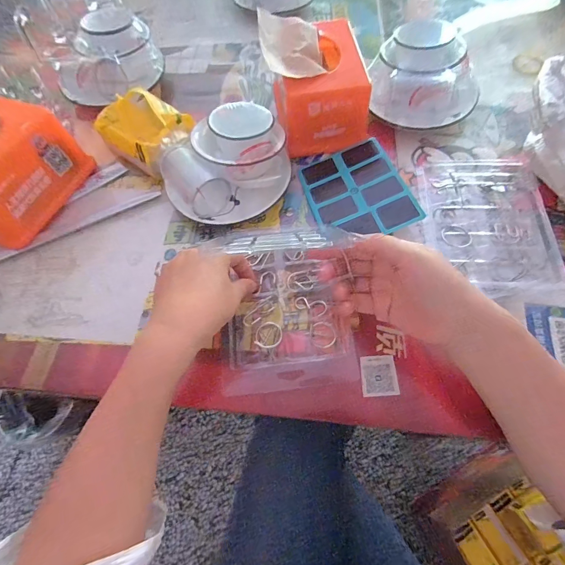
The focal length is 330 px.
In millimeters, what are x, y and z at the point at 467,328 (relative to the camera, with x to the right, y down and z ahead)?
(146, 37, 254)

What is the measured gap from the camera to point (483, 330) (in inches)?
9.85

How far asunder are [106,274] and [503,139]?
541mm

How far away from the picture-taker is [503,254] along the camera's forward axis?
1.120 ft

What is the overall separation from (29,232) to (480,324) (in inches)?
19.85

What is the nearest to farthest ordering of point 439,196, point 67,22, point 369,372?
point 369,372
point 439,196
point 67,22

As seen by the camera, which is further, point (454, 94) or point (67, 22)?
point (67, 22)

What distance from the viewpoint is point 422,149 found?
449mm

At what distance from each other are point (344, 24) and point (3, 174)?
1.503 feet

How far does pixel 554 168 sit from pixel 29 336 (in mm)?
619

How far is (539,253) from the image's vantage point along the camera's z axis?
332mm

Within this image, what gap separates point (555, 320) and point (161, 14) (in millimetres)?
796

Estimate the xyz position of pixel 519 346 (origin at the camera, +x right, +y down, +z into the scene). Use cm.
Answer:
(18.6, 5.1, 25.0)

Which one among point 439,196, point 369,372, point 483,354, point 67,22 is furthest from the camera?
point 67,22

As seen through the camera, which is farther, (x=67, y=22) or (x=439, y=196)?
(x=67, y=22)

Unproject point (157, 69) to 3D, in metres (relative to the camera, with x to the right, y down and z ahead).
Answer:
(-0.194, -0.329, 0.527)

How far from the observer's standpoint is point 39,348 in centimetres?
35.7

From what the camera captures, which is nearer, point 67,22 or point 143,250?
point 143,250

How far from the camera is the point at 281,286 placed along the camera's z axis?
37.0cm

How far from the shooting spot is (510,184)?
37.5 cm

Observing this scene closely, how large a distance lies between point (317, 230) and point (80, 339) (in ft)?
0.973

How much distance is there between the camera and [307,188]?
0.429m

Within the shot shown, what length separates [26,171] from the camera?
39.3 centimetres
